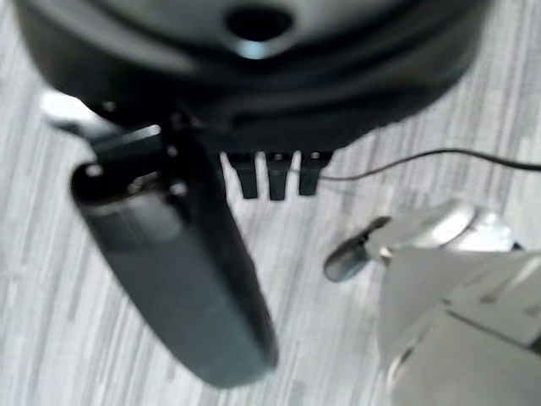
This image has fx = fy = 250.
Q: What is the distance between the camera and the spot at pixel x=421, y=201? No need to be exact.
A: From the lens, the spot at pixel x=421, y=201 is about 0.58 m away.
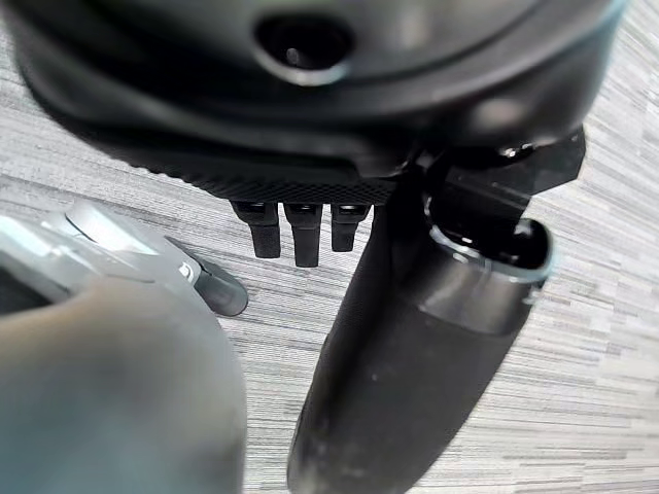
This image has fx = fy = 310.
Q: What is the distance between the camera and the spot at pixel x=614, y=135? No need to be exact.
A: From the lens, the spot at pixel x=614, y=135 is about 0.89 m away.
